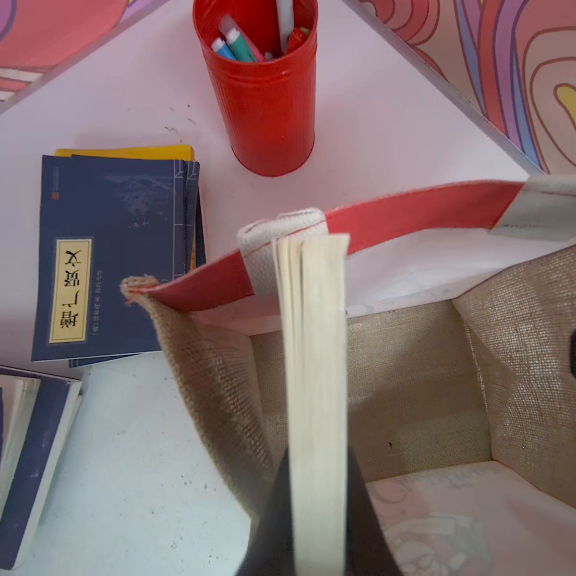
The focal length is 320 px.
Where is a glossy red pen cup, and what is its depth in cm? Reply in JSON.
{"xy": [264, 100], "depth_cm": 29.0}
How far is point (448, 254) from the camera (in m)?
0.19
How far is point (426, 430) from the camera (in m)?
0.34
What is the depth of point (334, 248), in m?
0.06
